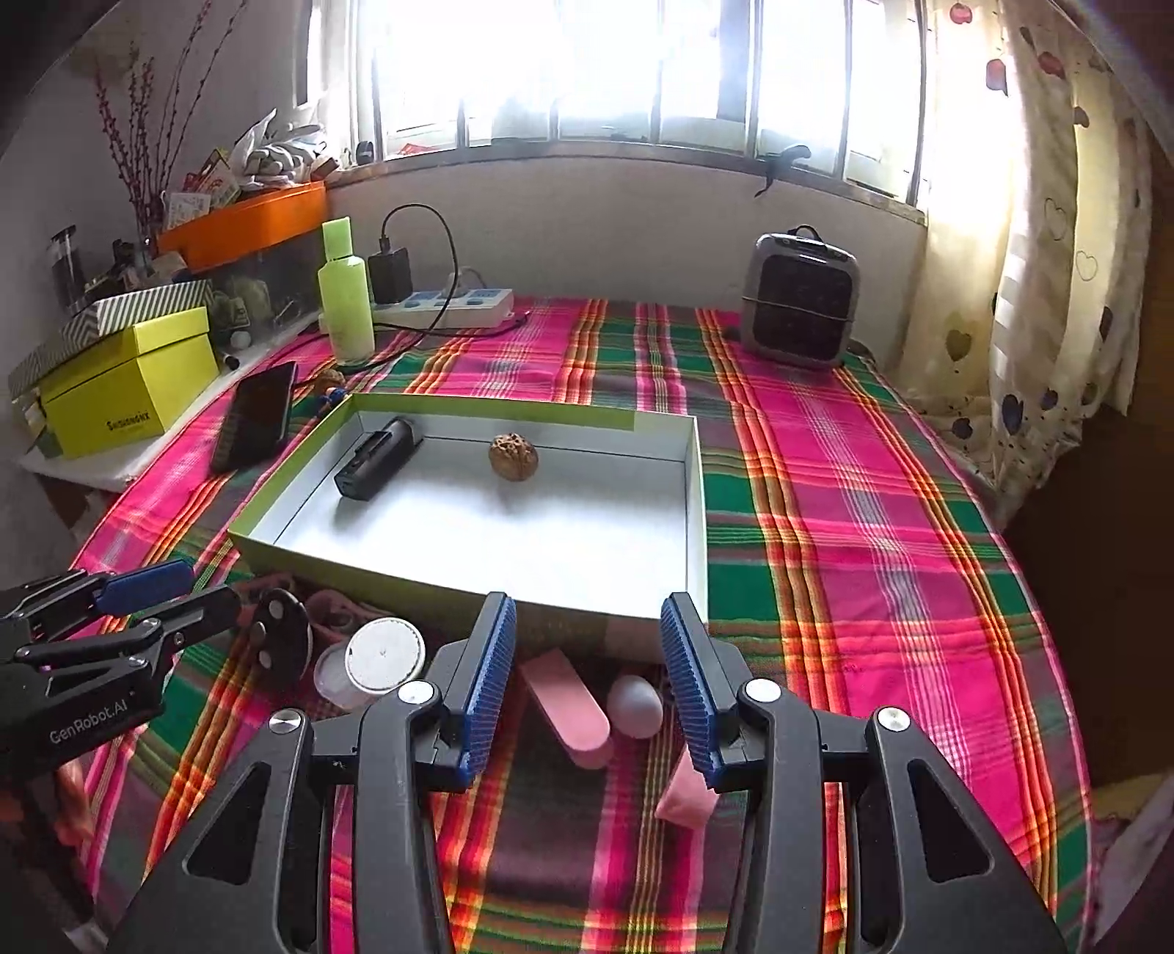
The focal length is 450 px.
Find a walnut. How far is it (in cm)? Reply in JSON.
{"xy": [513, 456], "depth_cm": 26.0}
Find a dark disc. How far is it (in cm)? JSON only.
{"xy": [276, 637], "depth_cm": 16.3}
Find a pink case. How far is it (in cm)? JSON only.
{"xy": [565, 698], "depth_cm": 15.1}
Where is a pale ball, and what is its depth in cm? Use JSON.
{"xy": [636, 704], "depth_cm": 14.9}
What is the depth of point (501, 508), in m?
0.254
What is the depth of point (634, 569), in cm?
22.3
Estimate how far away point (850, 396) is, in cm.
38.3
